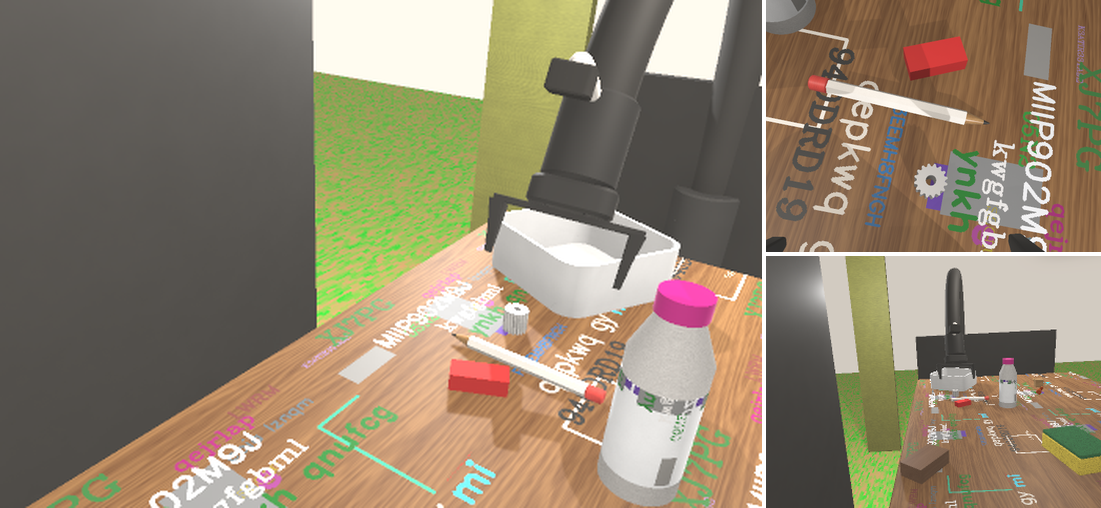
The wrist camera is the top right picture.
Question: Is the distance from the camera to the gear at <932, 176> greater than the distance to the block at <935, 58>? Return JSON.
Answer: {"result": false}

Question: Q: distance between the block at <935, 58> and the pencil at <892, 101> in millimeters? Return JSON.
Answer: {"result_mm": 45}

Question: How far are pixel <1027, 216> and the gear at <932, 176> from each other in millimeters? Return JSON.
Answer: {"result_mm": 73}

Question: From the camera, how far is pixel <951, 178> in millimeters? Return JSON.
Answer: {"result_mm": 198}

Question: Let me know whether the pencil at <892, 101> is farther from the camera than 100 mm. Return JSON.
Answer: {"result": true}

Question: Determine whether pixel <861, 55> is positioned farther from the camera than pixel <844, 192>. Return JSON.
Answer: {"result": true}

Question: Please determine how far apart pixel <924, 161> and pixel <1096, 13> are. Give it in millimeters. Return JSON.
Answer: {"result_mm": 202}

Question: Pixel <924, 161> is how far from the camera in millimeters? Return JSON.
Answer: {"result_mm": 201}

